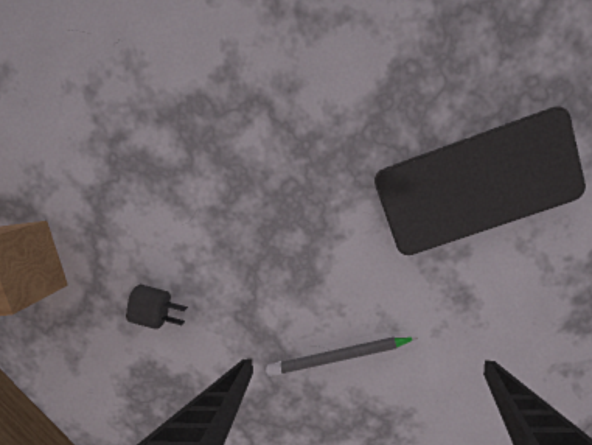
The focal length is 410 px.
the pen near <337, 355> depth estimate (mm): 330
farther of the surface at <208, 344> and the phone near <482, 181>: surface at <208, 344>
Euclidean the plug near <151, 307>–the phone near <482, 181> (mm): 268
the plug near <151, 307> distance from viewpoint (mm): 333
